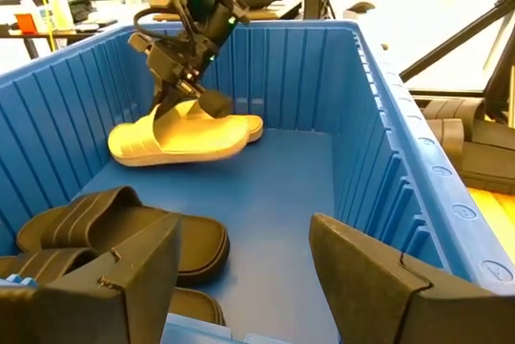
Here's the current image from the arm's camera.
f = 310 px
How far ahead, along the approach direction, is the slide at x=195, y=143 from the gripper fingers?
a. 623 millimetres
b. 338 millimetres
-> b.
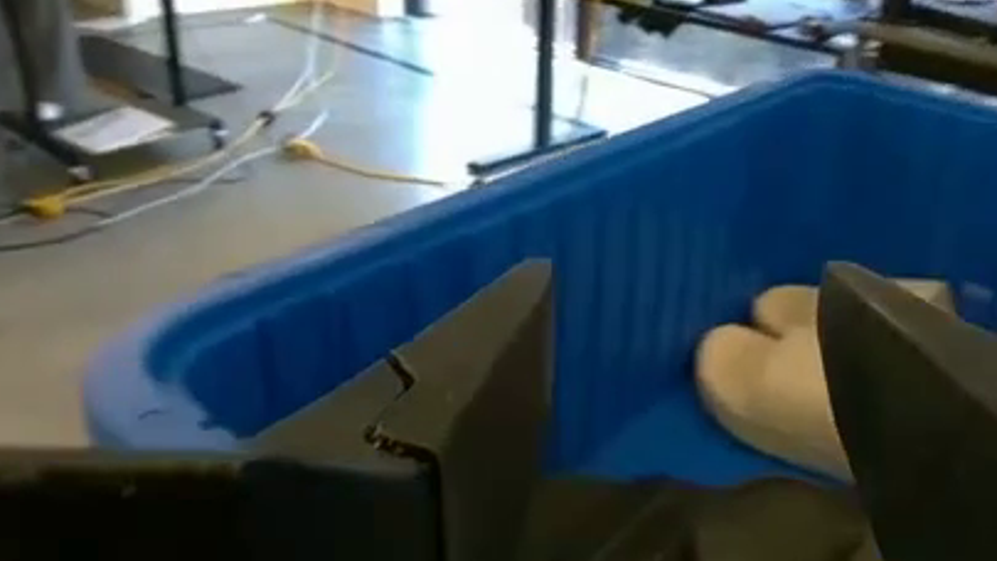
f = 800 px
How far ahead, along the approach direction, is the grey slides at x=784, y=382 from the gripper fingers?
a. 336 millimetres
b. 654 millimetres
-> a.
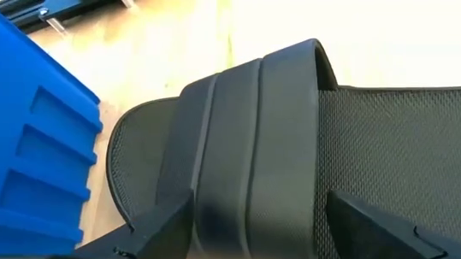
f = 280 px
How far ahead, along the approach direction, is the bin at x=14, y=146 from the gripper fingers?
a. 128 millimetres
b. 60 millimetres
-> b.
